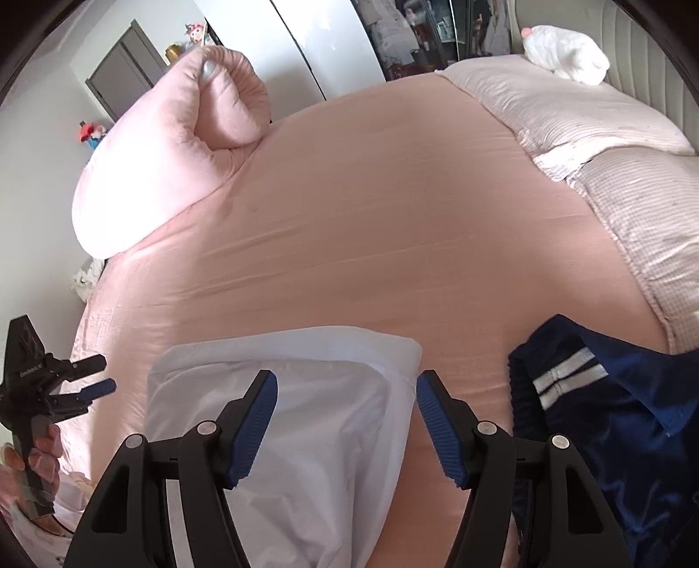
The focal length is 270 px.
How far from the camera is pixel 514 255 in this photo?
0.767ft

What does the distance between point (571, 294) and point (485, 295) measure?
89 mm

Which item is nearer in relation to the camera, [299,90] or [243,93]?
[243,93]

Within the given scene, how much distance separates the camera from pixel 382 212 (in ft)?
1.10

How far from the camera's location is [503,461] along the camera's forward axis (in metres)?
0.06

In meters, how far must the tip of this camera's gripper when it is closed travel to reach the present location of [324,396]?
0.09

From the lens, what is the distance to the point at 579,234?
207mm

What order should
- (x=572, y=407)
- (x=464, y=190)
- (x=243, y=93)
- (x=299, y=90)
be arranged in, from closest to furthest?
1. (x=572, y=407)
2. (x=464, y=190)
3. (x=243, y=93)
4. (x=299, y=90)

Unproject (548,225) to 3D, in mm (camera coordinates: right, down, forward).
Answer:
(217, -85, 230)

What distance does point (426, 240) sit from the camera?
0.939 feet

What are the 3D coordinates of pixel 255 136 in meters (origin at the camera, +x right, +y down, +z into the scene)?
(-0.244, -0.428, 0.572)

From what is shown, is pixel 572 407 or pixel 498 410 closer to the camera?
pixel 572 407

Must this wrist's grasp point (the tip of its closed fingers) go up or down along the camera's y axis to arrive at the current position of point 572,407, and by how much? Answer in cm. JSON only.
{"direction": "down", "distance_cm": 3.6}

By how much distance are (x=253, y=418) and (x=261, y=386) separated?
0.01 metres

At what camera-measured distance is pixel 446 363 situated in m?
0.21

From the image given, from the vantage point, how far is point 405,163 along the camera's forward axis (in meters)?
0.38

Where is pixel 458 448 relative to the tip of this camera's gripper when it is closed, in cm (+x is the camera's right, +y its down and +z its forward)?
(3.1, 0.6, -6.2)

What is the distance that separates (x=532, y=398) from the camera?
0.15 metres

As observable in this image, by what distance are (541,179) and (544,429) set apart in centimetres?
29.8

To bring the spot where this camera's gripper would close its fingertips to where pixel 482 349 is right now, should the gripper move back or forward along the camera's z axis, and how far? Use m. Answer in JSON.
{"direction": "forward", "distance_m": 0.076}

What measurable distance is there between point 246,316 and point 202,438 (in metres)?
0.29

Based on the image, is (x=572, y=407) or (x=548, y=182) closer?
(x=572, y=407)

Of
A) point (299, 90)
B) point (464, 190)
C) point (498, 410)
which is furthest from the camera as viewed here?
point (299, 90)

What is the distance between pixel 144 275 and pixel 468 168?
0.77 m

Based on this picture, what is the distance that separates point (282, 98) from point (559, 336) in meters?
1.67

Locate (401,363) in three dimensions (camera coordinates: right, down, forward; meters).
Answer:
(0.038, 0.044, 0.195)

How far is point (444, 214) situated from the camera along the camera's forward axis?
29.6 centimetres
